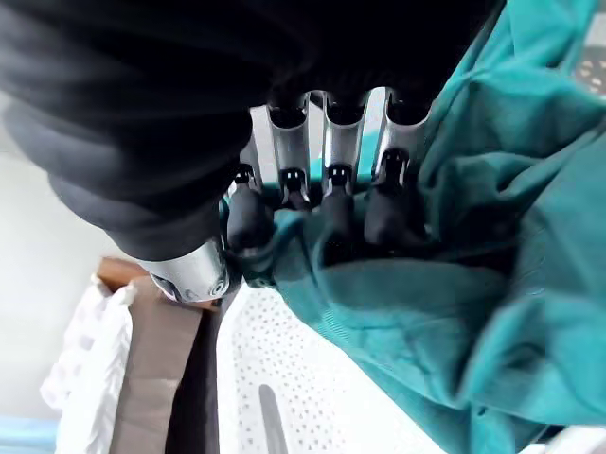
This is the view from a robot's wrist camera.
which is nearer, the spot at (295, 106) or the spot at (538, 389) The spot at (538, 389)
I'd like to know which is nearer the camera: the spot at (598, 374) or the spot at (330, 395). The spot at (598, 374)
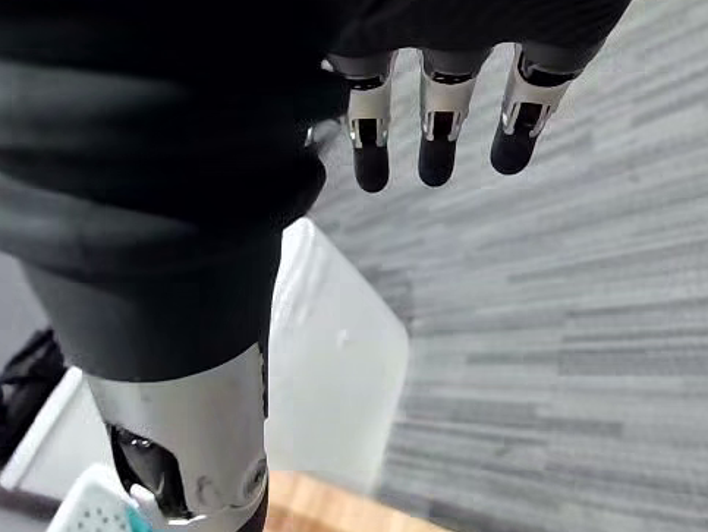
which is nearer, the spot at (191, 506) or the spot at (421, 427) The spot at (191, 506)
I'd like to know which is nearer the camera: the spot at (474, 245) or the spot at (654, 264). The spot at (654, 264)
